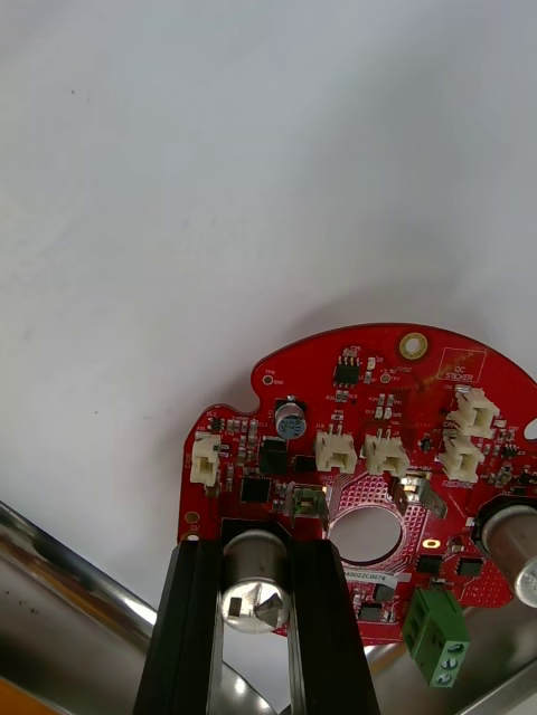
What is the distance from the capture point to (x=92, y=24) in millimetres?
92

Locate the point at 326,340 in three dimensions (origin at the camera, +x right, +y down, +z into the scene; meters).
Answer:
(0.016, -0.001, 0.102)

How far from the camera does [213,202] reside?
105 millimetres

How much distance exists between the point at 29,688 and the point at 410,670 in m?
0.114

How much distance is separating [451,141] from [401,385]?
0.062 m

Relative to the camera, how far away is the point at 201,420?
108 millimetres

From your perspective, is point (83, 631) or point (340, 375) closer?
point (340, 375)

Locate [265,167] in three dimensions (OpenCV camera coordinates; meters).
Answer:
(0.002, -0.043, 0.104)

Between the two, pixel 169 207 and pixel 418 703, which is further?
pixel 418 703

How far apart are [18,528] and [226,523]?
0.060 metres

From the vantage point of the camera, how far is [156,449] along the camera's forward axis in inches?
4.83

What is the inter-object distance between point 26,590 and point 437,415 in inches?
4.67

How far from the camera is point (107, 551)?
131 millimetres

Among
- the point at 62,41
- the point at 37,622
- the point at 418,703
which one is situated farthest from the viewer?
the point at 418,703

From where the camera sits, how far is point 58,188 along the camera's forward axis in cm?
10.0

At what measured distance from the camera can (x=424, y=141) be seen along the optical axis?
107 millimetres

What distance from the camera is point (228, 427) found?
0.355ft

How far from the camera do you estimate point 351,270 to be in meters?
0.114

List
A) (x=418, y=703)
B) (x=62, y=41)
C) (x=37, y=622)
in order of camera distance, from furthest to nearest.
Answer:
(x=418, y=703) > (x=37, y=622) > (x=62, y=41)

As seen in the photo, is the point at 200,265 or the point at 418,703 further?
the point at 418,703

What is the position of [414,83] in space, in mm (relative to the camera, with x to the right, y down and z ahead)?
(37, -62, 103)
